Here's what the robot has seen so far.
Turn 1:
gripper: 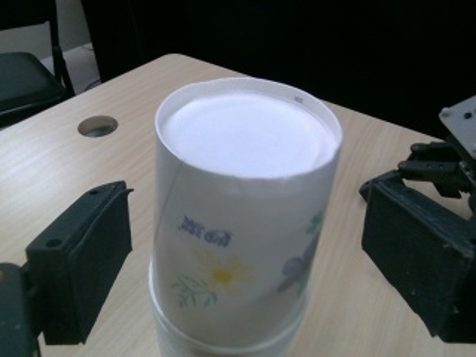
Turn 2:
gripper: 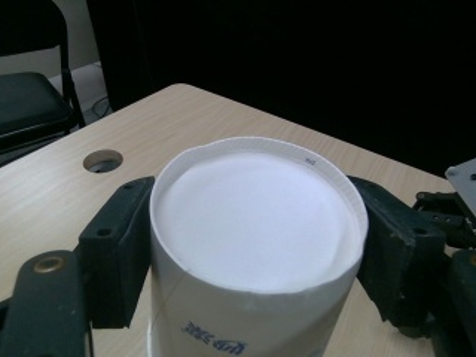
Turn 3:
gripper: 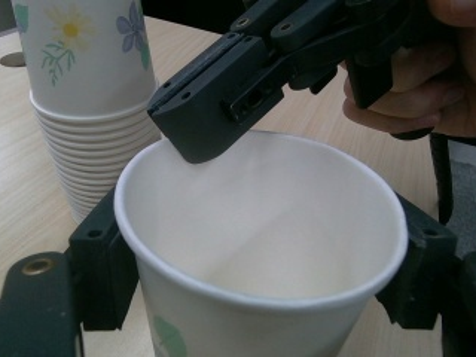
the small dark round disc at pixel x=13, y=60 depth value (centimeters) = 40.3
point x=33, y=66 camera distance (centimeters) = 14.7
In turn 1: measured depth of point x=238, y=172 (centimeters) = 8.7
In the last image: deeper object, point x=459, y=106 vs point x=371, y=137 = point x=371, y=137
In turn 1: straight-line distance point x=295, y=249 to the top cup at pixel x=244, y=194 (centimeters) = 2.9
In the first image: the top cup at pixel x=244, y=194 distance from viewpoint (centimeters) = 8.6
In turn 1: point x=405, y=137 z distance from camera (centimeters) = 44.1
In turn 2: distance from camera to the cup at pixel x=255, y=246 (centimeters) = 7.7
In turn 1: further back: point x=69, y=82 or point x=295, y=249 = point x=69, y=82
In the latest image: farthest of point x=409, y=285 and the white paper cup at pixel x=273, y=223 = white paper cup at pixel x=273, y=223
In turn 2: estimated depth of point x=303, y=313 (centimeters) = 7.1
